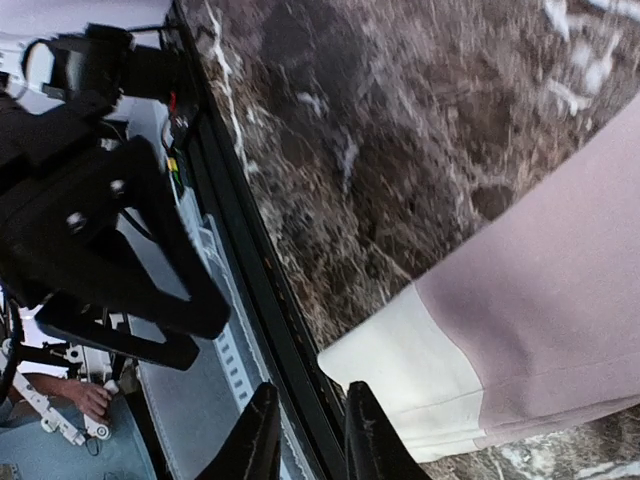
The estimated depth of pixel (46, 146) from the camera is 3.4 inches.
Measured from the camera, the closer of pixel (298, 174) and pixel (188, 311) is pixel (188, 311).
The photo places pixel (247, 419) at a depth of 2.8 inches.
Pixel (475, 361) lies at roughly 4.6 inches from the camera.
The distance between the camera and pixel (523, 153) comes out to 4.3 inches.
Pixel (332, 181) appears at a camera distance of 7.2 inches.
